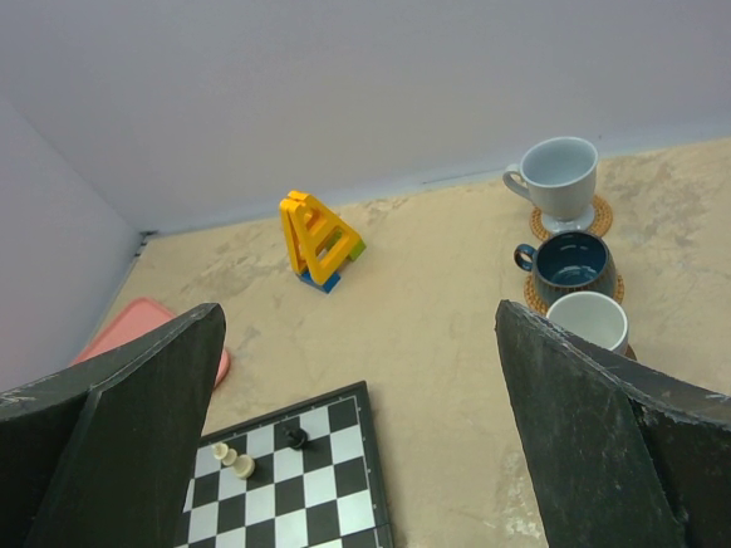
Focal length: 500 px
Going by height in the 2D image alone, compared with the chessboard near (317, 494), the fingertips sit higher.
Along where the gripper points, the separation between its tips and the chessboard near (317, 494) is 5.3cm.
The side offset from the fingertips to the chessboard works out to 4.5cm left.
